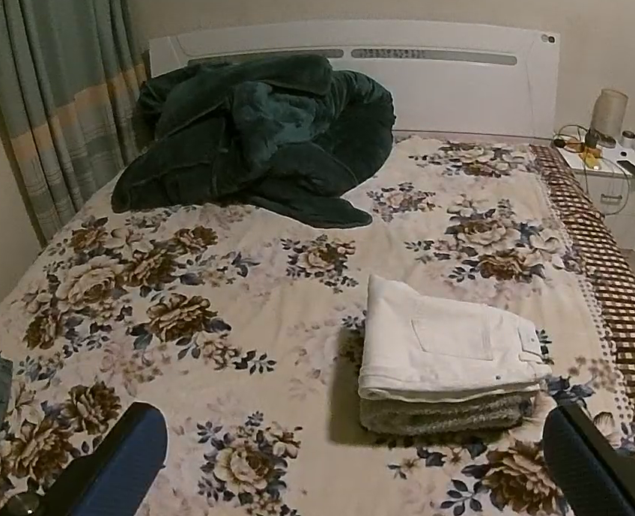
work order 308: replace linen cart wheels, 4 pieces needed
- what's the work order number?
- work order 308
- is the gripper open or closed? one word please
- open
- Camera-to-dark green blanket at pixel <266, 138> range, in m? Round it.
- 1.3 meters.
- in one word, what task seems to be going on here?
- folding
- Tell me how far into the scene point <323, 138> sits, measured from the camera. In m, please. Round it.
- 1.5 meters.
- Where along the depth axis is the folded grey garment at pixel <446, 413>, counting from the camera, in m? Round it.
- 0.7 meters.
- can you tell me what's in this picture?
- a bed with a floral sheet, a bunched-up dark green blanket near the headboard, and a small stack of folded clothes, with two dark gripper fingers at the bottom edge.
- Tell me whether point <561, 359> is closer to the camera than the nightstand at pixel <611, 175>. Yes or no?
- Yes.
